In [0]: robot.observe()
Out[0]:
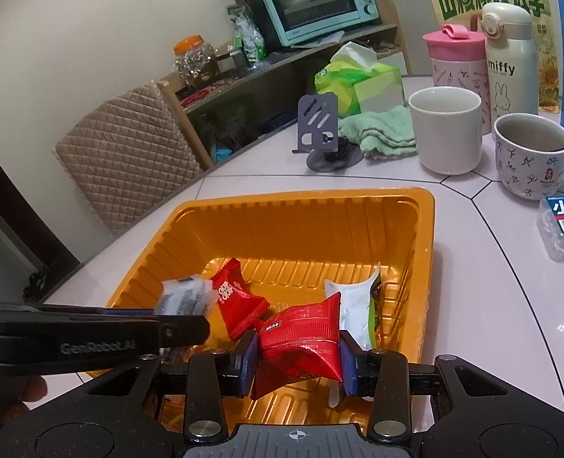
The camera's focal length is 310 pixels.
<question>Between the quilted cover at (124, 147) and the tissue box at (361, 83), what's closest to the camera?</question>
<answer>tissue box</answer>
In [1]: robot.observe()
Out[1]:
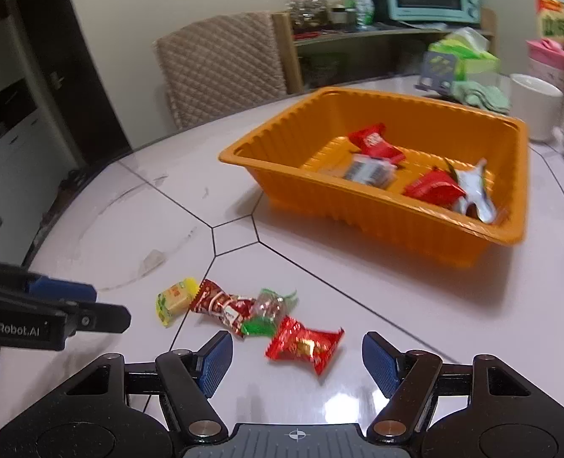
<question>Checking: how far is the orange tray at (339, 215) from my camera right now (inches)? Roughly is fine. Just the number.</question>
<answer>11</answer>
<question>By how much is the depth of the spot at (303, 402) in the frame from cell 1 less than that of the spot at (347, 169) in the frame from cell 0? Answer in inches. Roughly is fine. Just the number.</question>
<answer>9</answer>
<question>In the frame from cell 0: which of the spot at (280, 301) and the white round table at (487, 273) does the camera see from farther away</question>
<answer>spot at (280, 301)</answer>
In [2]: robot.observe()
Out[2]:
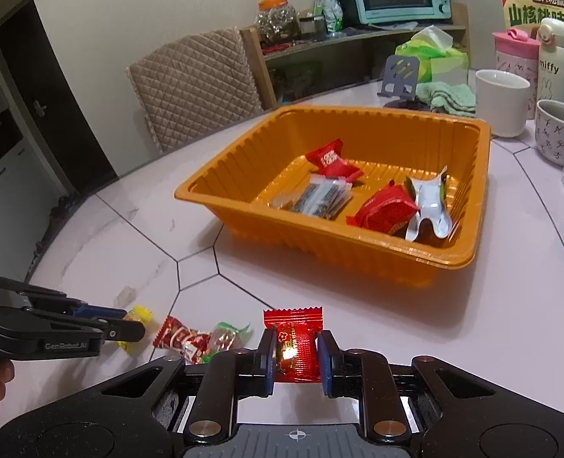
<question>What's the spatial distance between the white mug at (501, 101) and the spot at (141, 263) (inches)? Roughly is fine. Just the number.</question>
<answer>20</answer>
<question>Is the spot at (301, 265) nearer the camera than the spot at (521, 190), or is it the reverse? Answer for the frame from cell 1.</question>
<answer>spot at (521, 190)</answer>
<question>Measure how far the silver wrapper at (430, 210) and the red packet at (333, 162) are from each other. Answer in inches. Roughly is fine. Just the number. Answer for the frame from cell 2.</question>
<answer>5</answer>
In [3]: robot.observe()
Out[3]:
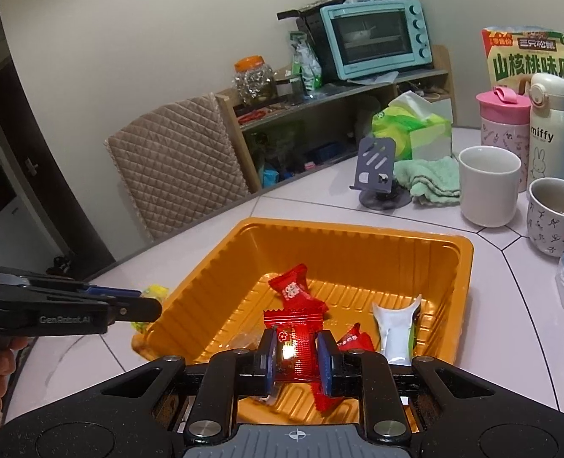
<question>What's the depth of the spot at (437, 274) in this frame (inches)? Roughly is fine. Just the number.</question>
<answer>11</answer>
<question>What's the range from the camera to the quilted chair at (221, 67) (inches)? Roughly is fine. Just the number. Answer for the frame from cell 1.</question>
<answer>41</answer>
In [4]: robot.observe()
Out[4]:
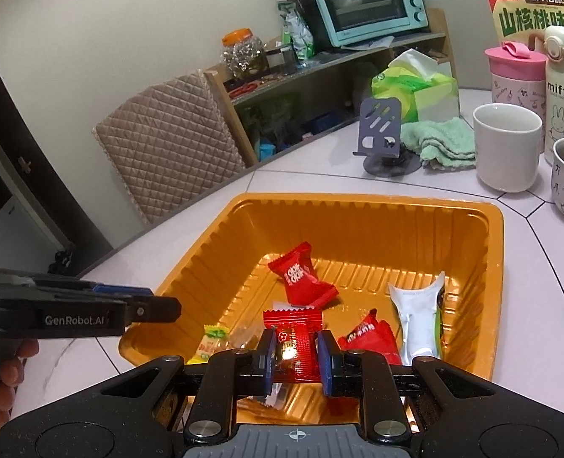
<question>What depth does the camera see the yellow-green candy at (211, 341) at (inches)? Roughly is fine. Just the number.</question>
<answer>11</answer>
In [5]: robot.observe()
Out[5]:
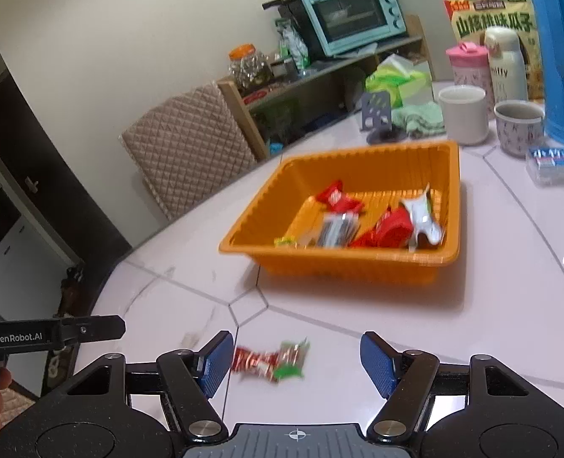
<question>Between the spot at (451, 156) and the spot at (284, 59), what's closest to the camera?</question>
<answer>spot at (451, 156)</answer>
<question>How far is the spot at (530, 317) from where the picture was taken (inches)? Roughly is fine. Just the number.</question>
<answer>9</answer>
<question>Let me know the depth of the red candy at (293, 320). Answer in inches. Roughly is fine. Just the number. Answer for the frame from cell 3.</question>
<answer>5</answer>
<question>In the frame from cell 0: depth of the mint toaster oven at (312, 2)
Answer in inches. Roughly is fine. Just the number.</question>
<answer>37</answer>
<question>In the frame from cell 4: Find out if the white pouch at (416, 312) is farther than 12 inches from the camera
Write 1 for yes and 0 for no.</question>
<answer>0</answer>
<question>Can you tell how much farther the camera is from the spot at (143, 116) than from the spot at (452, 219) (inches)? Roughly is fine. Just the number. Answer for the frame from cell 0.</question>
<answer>26</answer>
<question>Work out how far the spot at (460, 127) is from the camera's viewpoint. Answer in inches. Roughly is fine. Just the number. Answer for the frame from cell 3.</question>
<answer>25</answer>
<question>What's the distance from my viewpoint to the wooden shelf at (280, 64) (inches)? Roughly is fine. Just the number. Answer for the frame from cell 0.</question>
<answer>36</answer>
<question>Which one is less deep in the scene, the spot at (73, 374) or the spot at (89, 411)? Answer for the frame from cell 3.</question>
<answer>spot at (89, 411)</answer>
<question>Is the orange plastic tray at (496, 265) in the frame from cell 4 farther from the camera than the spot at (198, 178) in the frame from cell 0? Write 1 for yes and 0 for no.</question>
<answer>0</answer>
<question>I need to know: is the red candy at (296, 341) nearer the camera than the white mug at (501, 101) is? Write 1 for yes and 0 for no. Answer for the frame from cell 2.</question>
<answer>1</answer>
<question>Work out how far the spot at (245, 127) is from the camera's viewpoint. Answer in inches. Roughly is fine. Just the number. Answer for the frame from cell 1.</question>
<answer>21</answer>
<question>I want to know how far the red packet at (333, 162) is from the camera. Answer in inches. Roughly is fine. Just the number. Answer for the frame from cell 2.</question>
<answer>14</answer>
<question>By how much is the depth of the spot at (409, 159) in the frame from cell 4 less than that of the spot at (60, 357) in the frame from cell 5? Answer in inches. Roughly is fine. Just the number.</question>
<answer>52</answer>
